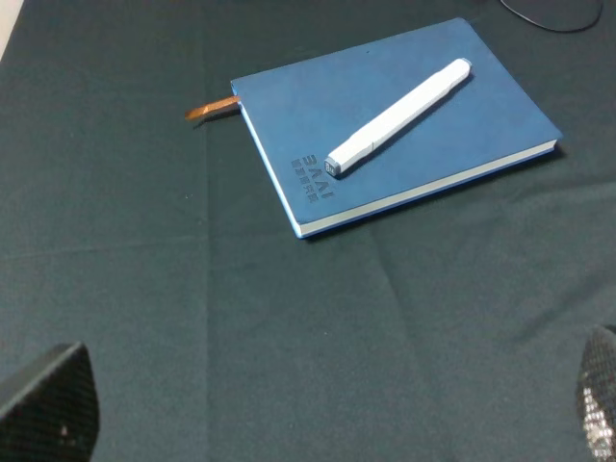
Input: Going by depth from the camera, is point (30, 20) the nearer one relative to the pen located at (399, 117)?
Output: no
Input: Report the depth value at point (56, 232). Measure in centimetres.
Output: 40.5 centimetres
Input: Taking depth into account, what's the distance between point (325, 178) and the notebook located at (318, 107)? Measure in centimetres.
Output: 7.0 centimetres
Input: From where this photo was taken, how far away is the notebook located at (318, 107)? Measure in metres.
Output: 0.445 metres
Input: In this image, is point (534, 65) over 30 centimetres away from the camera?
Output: yes
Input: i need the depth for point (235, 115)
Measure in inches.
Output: 18.4 inches
